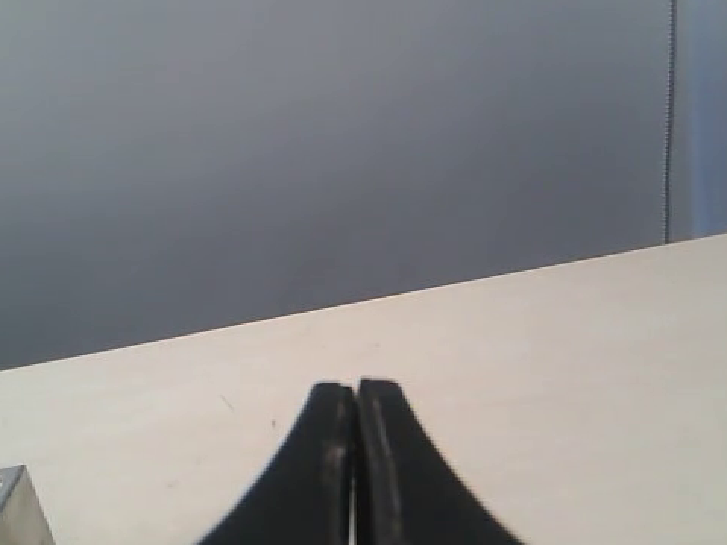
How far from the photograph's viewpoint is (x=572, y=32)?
2.835 feet

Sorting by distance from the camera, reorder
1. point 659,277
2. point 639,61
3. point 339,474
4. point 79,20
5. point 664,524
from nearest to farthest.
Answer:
point 339,474 → point 664,524 → point 659,277 → point 79,20 → point 639,61

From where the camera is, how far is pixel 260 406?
1.883ft

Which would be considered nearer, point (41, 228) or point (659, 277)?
point (659, 277)

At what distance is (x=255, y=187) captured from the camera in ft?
2.98

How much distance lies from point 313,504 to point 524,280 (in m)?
0.63

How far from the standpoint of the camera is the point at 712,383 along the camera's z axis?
499 mm

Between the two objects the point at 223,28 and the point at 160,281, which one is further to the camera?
the point at 160,281

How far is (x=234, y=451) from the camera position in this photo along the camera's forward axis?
0.53m

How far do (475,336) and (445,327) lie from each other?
0.03 meters

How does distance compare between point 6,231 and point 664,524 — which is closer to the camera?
point 664,524

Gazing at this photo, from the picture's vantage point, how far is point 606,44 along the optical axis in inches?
34.36

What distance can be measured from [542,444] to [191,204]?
0.57m

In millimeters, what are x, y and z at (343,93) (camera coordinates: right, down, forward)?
(-23, -211, 871)

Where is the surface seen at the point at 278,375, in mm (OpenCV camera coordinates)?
(-69, 83, 610)

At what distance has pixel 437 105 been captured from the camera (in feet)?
2.91

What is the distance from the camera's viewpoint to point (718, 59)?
2.916ft

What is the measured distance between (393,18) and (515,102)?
17.8cm

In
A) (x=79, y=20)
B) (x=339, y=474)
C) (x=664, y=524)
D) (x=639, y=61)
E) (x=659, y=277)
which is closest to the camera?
(x=339, y=474)

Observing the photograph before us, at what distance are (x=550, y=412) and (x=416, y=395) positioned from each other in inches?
3.81

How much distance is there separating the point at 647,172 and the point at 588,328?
432mm

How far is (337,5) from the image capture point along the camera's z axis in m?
0.83

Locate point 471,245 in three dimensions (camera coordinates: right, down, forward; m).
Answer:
(0.139, -0.036, 0.967)
